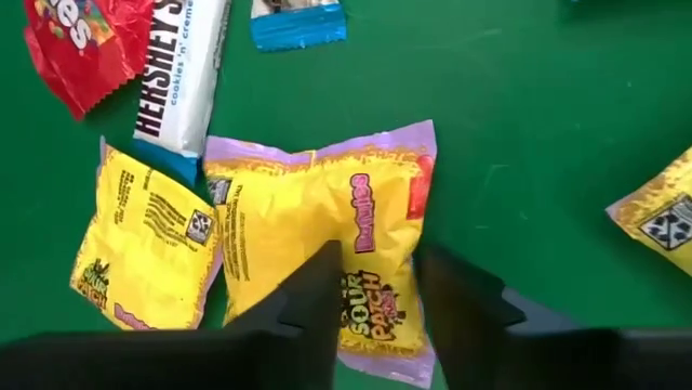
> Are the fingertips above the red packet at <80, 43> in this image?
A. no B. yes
A.
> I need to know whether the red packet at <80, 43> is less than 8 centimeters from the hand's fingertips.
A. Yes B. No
B.
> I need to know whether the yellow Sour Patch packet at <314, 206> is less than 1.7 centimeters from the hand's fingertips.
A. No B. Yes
A.
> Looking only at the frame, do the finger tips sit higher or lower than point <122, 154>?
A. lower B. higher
A.
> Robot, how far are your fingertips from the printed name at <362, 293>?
1.4 centimeters.
